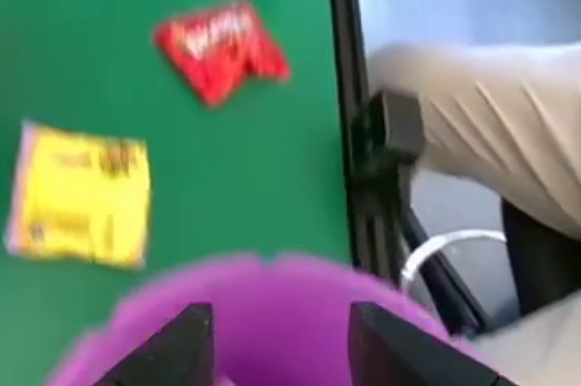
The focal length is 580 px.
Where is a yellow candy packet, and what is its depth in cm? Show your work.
Pixel: (83, 186)
Edge pixels: (14, 187), (148, 209)
Size in the image = sqrt((148 - 14)^2 + (209 - 187)^2) = 136 px
Actual size: about 7.8 cm
Depth = focal length * actual size / size in the image = 580 * 7.8 / 136 = 33.3 cm
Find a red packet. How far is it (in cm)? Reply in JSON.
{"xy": [222, 49], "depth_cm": 39.5}
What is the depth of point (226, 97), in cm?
39.0
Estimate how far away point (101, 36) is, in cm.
39.0
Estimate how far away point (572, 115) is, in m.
0.636
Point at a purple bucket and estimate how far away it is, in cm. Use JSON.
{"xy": [281, 299], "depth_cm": 21.2}
